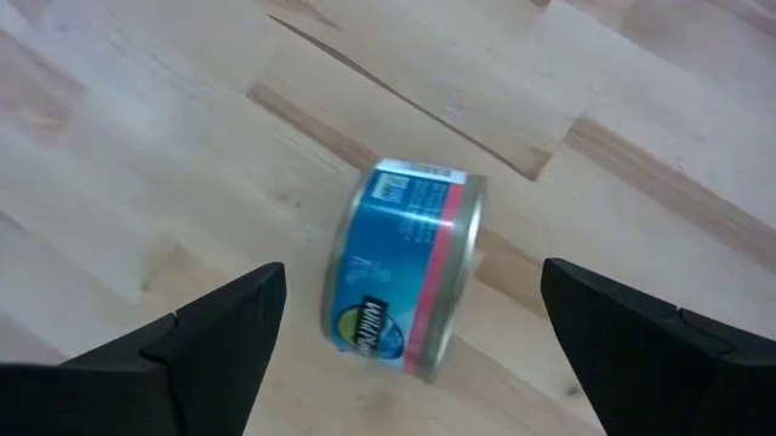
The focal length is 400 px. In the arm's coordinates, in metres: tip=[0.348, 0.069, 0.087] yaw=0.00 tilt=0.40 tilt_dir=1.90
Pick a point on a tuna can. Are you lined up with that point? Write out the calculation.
Tuna can: pixel (403, 252)
Going straight down, the gripper lands at: (426, 275)
Offset right in the image ≈ -0.007 m
Offset up in the image ≈ 0.007 m
Image right, in the arm's axes = (cos(yaw), sin(yaw)) = (cos(0.00), sin(0.00)) = (1.000, 0.000)
Image up, in the arm's axes = (-sin(yaw), cos(yaw)) = (0.000, 1.000)
Move = offset right * image right + offset up * image up = -0.007 * (1.000, 0.000) + 0.007 * (0.000, 1.000) = (-0.007, 0.007) m
Target = tip + move = (0.348, 0.069) + (-0.007, 0.007) = (0.341, 0.076) m
Length of the move = sqrt((-0.007)^2 + 0.007^2) = 0.010 m
Lined up (within 0.02 m)? 0.010 < 0.02, so yes
